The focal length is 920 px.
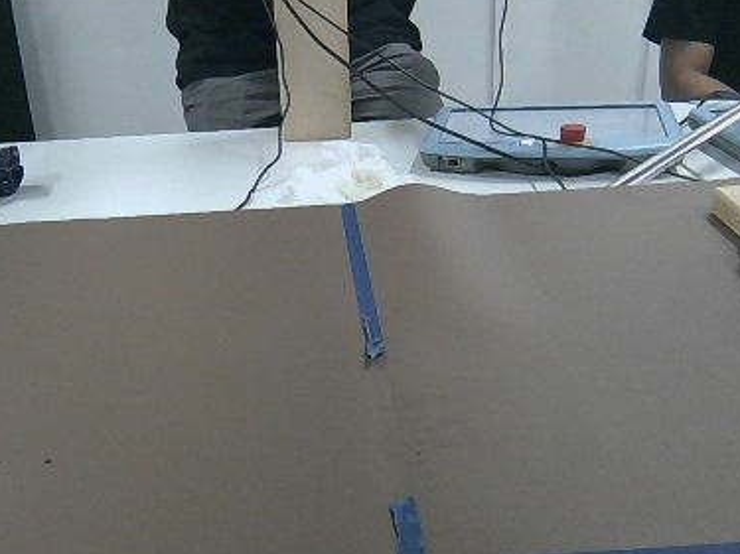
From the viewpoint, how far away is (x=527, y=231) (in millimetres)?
610

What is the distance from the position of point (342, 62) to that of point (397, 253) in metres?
0.614

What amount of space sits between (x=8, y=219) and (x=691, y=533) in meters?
0.861

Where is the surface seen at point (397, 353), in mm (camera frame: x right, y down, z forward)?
(14, 38, 456)

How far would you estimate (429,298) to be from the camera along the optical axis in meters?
0.517

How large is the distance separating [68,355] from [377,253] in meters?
0.207

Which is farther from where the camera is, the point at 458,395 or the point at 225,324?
the point at 225,324

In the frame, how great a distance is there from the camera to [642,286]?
0.521 m

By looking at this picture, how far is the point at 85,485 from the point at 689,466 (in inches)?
9.42

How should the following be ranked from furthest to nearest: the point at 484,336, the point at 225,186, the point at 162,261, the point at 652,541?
1. the point at 225,186
2. the point at 162,261
3. the point at 484,336
4. the point at 652,541

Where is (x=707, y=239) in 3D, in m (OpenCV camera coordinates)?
(0.207, -0.022, 0.582)

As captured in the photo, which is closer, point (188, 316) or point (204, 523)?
point (204, 523)

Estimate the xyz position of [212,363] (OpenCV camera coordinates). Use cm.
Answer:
(-7.9, 4.3, 45.3)

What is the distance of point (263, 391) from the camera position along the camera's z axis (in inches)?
16.80

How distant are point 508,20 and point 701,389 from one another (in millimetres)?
2249

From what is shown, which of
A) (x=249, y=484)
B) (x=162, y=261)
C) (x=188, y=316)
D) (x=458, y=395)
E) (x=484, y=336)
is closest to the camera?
(x=249, y=484)

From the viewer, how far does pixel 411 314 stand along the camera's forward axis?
49.9cm

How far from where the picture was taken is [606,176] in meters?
1.050

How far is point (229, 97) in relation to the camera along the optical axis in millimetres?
1464

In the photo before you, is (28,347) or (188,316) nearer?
(28,347)

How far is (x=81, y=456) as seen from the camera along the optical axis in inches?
14.91

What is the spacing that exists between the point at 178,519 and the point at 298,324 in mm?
173

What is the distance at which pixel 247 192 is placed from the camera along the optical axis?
1057 mm
